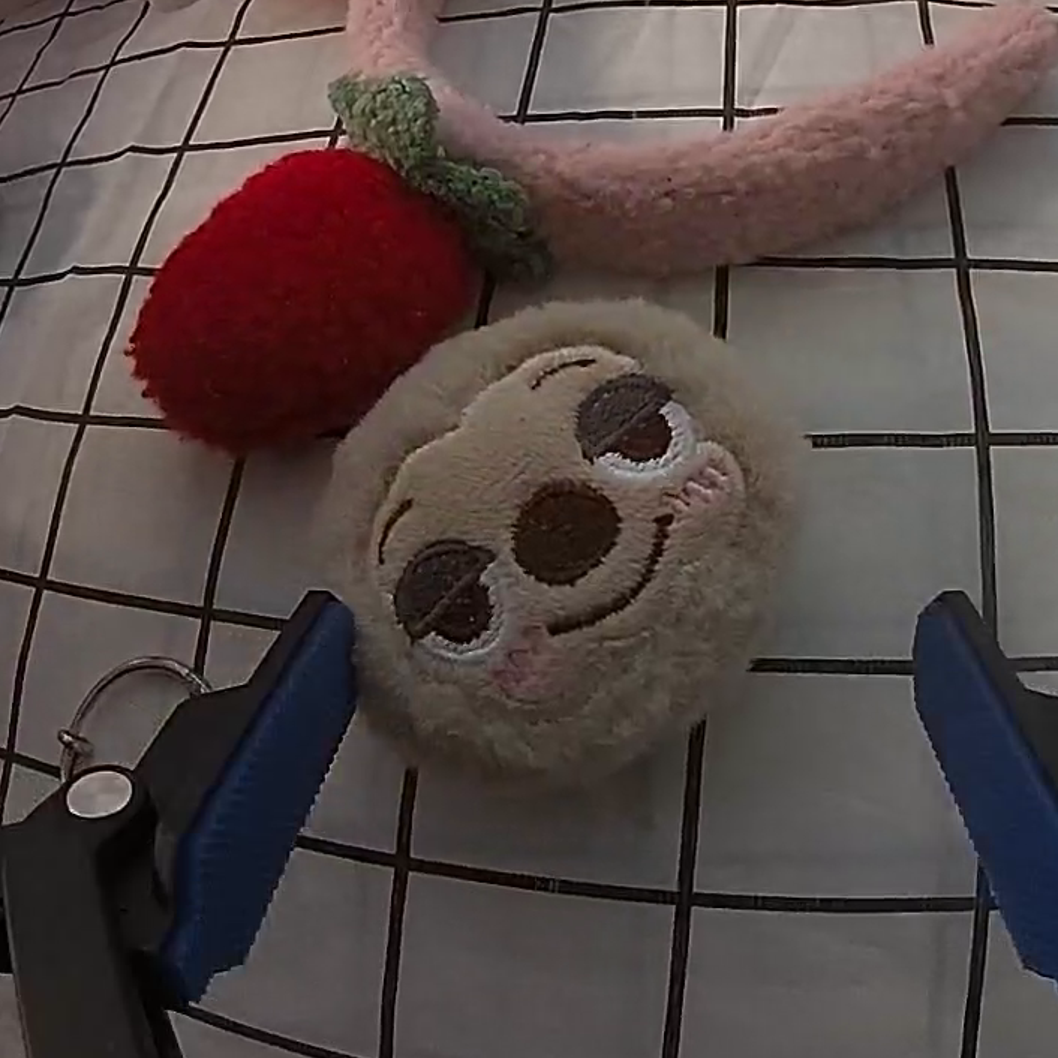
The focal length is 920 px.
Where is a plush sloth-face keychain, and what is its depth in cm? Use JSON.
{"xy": [559, 541], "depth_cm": 11.6}
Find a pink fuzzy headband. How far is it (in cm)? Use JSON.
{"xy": [664, 152], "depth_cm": 15.9}
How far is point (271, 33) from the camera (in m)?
0.23
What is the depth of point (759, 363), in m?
0.17
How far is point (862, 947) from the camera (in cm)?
12.1
